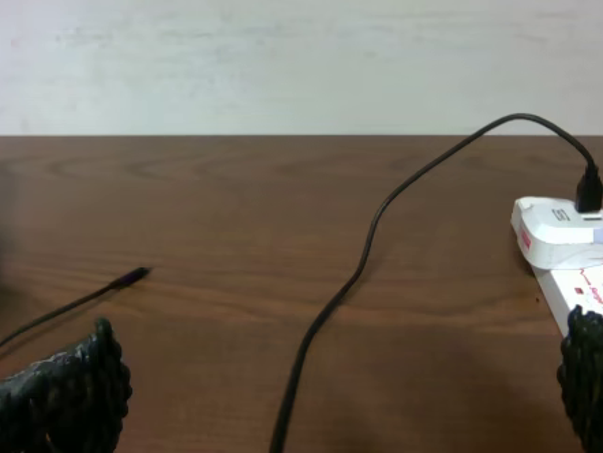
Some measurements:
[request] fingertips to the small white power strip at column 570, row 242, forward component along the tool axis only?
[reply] 20.1 cm along the approach axis.
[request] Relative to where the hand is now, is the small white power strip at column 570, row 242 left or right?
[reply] right
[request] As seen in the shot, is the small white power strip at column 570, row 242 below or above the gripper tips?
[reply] In the shot, the small white power strip at column 570, row 242 is above the gripper tips.
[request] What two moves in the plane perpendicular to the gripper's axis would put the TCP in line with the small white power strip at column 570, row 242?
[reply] It's 16.5 cm to the right and 8.1 cm down in the gripper's frame.
